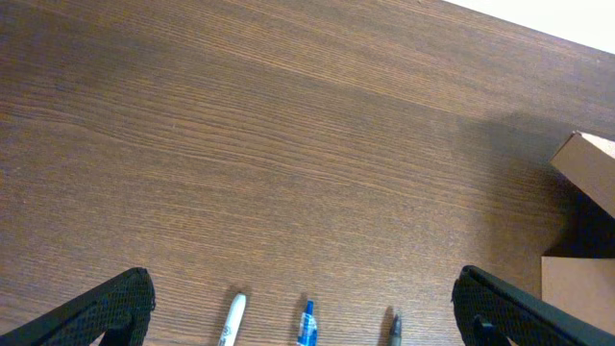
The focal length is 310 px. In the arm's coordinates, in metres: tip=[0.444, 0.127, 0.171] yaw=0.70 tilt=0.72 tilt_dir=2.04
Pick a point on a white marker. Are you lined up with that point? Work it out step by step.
White marker: pixel (237, 307)
Spot straight below the gripper: (265, 262)
Offset right in the image ≈ -0.021 m
Offset up in the image ≈ -0.034 m
Image right, in the arm's axes = (cos(yaw), sin(yaw)) = (cos(0.70), sin(0.70)) = (0.765, 0.644)
Image up, in the arm's axes = (-sin(yaw), cos(yaw)) = (-0.644, 0.765)
Move = offset right × image right + offset up × image up = -0.021 × (0.765, 0.644) + (-0.034) × (-0.644, 0.765) = (0.006, -0.040) m
Target = tip + move = (0.444, 0.127) + (0.006, -0.040) = (0.450, 0.087) m
Length of the move = √(0.006² + (-0.040)²) = 0.040 m
Lined up (within 0.02 m)? 0.040 ≥ 0.02, so no
